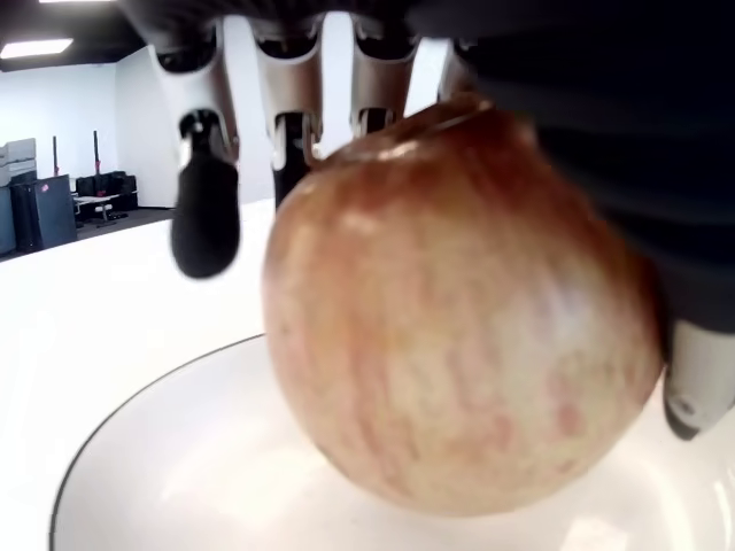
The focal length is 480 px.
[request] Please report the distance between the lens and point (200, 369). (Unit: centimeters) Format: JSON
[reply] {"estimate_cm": 14.8}
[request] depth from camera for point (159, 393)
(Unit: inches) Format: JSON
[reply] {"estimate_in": 5.2}
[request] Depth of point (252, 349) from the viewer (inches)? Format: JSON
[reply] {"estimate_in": 6.4}
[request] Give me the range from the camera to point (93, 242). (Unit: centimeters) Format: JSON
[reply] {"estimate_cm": 59.8}
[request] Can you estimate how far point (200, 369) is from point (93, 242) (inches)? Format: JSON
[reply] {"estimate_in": 22.2}
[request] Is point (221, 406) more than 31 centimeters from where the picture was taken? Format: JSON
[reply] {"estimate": false}
